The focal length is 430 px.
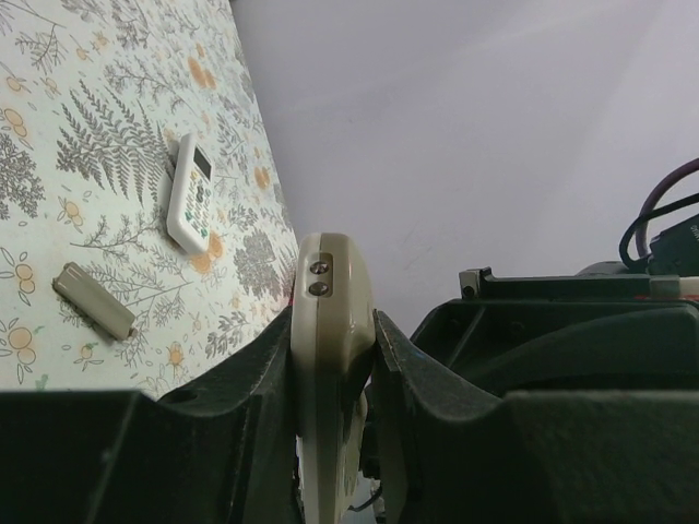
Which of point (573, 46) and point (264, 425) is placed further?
point (573, 46)

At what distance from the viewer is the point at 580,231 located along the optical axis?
0.75 m

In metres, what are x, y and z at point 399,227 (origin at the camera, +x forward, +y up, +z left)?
(0.805, 0.072, -0.109)

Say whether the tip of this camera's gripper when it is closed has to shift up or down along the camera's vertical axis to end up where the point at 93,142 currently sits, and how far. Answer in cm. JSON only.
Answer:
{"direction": "up", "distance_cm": 10.9}

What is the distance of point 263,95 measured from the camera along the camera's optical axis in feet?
2.74

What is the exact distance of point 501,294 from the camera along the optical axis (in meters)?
0.21

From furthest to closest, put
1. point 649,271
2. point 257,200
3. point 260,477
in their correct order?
1. point 257,200
2. point 649,271
3. point 260,477

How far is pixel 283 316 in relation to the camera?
5.26 inches

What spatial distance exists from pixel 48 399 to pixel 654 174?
2.946ft

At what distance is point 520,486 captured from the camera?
0.03m

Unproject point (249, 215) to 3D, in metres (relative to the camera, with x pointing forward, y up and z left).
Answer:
(0.589, 0.069, 0.125)

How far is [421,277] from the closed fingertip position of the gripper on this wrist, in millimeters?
672

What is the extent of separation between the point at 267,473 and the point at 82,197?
280mm

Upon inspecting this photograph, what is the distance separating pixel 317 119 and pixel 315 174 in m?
0.10

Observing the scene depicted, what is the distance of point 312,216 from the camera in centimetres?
83.2

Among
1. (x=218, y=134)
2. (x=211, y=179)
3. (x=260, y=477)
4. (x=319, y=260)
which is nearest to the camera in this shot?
(x=260, y=477)

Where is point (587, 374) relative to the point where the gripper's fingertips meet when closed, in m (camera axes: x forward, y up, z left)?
(0.003, -0.021, -0.090)

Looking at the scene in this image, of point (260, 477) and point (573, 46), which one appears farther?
point (573, 46)

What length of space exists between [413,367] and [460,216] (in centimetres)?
73.0

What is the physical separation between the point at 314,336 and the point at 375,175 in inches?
28.88

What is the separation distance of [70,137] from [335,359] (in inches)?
11.34

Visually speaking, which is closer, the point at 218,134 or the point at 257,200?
the point at 218,134

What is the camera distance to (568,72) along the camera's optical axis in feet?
2.41

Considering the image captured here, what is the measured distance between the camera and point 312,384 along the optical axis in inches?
4.10

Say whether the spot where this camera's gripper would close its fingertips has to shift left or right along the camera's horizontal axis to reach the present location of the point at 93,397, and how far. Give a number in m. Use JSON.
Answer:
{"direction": "left", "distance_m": 0.019}

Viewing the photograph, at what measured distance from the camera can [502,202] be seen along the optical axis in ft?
2.52

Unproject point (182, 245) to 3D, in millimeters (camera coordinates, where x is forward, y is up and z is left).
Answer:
(378, 19, 140)
